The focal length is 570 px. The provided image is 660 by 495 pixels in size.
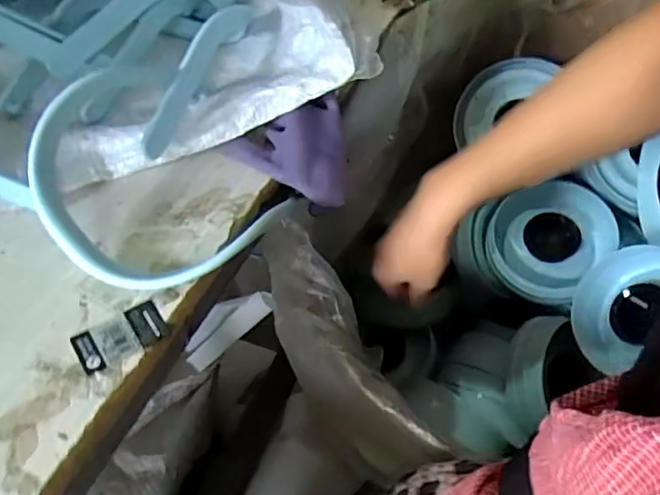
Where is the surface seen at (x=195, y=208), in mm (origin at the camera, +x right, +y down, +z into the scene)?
(-102, -29, 435)

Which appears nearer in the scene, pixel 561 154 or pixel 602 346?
pixel 561 154

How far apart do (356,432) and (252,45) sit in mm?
378

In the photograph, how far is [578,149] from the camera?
0.42 metres

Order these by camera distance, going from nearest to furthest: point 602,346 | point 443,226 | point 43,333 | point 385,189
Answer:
point 43,333
point 443,226
point 602,346
point 385,189

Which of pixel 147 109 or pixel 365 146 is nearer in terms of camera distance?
pixel 147 109

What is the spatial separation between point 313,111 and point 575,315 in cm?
41.4

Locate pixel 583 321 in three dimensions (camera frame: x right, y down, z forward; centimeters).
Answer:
(29.7, 8.7, 67.9)

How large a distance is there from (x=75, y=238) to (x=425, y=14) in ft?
1.50

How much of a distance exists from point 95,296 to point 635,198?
640mm

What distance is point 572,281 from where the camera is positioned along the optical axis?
73.1cm

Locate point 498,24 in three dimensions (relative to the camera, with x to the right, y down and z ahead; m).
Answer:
(0.198, -0.263, 0.679)

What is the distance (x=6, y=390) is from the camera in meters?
0.33

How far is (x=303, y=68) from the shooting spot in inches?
18.90

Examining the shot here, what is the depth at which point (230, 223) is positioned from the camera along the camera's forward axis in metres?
0.43

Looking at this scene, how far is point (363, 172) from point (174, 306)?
424 mm

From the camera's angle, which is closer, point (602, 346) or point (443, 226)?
point (443, 226)

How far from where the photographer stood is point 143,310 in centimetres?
37.2

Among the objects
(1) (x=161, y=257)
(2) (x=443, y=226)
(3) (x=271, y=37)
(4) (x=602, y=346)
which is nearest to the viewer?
(1) (x=161, y=257)

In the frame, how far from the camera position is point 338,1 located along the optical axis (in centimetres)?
39.9

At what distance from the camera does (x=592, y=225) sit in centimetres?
71.5

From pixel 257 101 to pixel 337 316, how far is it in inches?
8.00

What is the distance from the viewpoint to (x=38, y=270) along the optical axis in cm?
38.9
